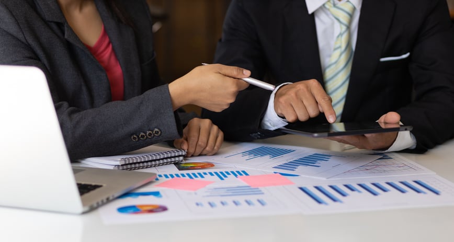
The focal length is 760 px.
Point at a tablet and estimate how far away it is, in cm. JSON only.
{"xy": [342, 128], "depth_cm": 119.0}
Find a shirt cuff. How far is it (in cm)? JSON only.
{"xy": [272, 114], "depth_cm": 141.2}
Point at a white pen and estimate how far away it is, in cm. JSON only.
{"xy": [256, 82], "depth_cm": 126.6}
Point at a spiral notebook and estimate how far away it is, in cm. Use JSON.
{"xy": [136, 160], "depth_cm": 121.4}
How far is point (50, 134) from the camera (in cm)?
94.5
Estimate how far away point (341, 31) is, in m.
1.653
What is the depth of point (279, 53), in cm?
169.2
